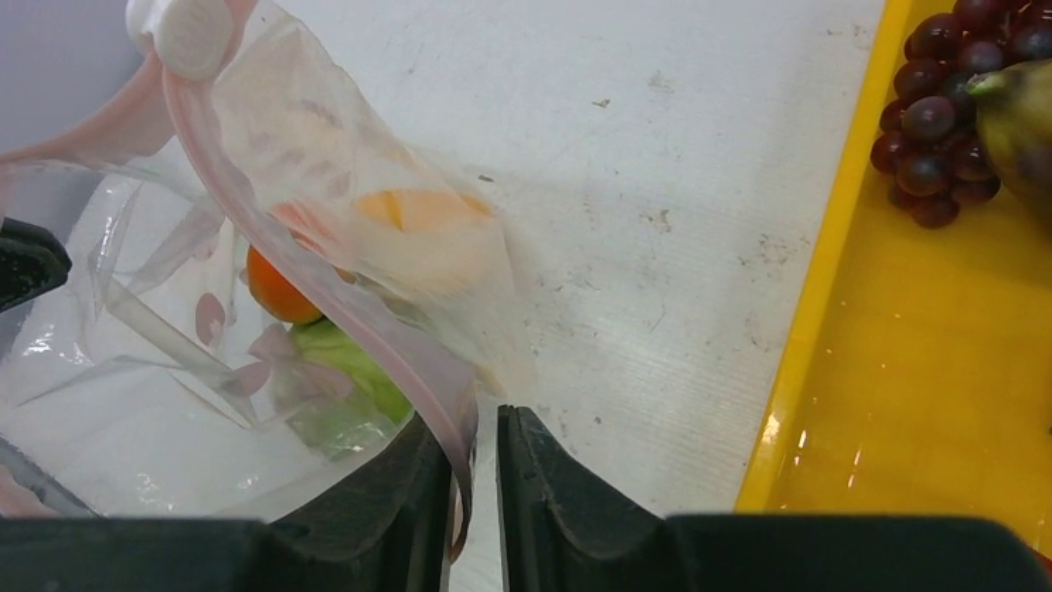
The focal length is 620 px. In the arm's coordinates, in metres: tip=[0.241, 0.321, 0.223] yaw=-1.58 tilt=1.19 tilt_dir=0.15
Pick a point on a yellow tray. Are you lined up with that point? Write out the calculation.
Yellow tray: pixel (940, 329)
Where the gripper would land, going straight down: (624, 473)
Offset right in the image ≈ 0.162 m
Offset up in the image ≈ 0.066 m
Image right, in the arm's axes = (cos(yaw), sin(yaw)) = (cos(-1.58), sin(-1.58)) = (-0.009, -1.000)
Image up, in the arm's axes = (-sin(yaw), cos(yaw)) = (1.000, -0.009)
Move = offset right · image right + offset up · image up = 0.162 · (-0.009, -1.000) + 0.066 · (1.000, -0.009) = (0.065, -0.163) m
Goal = tip + move = (0.241, 0.321) + (0.065, -0.163) = (0.306, 0.158) m
Length of the move = √(0.065² + (-0.163)²) = 0.175 m
Lined up (within 0.02 m)? 0.175 ≥ 0.02, so no
